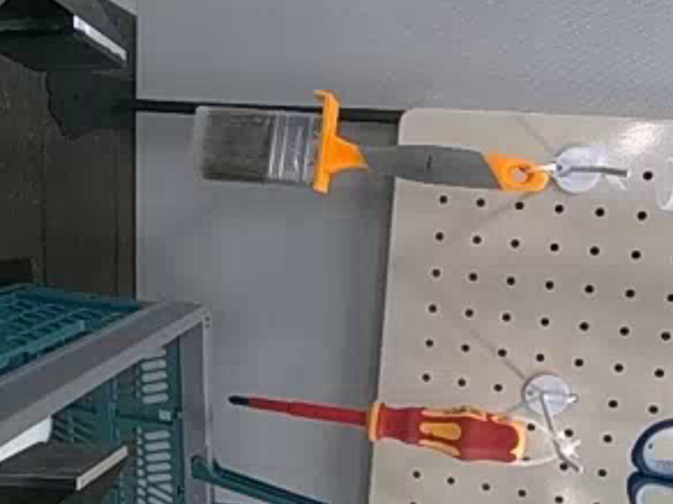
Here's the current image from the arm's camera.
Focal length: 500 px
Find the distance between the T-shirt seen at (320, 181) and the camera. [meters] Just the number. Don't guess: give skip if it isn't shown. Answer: skip
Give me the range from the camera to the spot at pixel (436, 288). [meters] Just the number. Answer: 0.394
